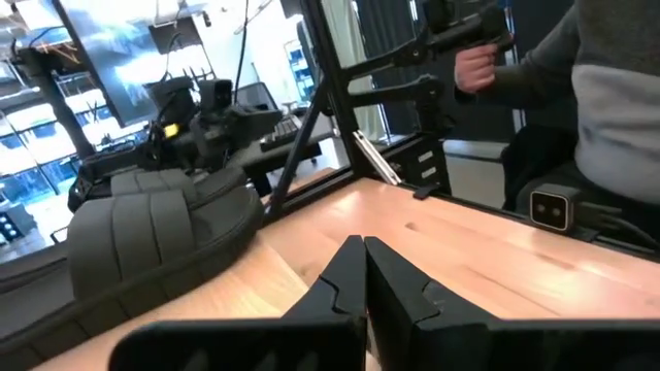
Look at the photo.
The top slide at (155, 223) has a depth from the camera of 248 mm.
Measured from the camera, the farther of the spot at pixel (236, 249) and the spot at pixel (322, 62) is the spot at pixel (322, 62).
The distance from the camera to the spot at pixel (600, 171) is 622 mm.
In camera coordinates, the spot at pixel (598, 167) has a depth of 623 mm.
